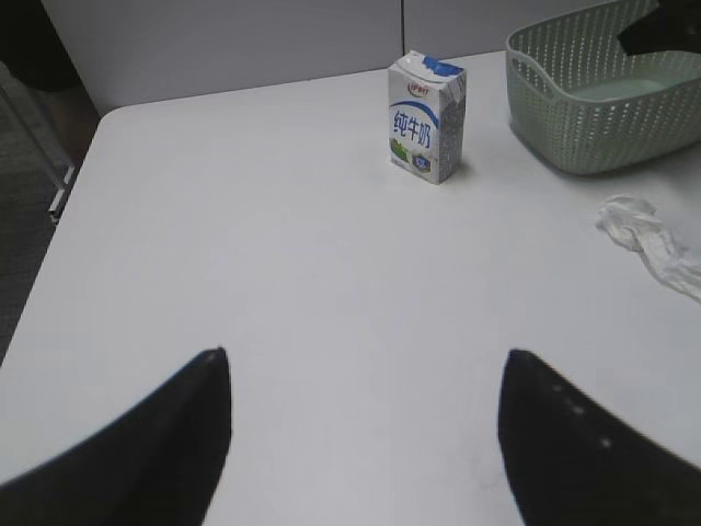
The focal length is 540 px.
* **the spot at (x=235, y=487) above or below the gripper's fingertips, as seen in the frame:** below
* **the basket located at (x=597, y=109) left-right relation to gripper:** right
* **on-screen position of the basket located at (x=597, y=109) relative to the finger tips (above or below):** above
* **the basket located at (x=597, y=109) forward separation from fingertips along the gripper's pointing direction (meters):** 0.342
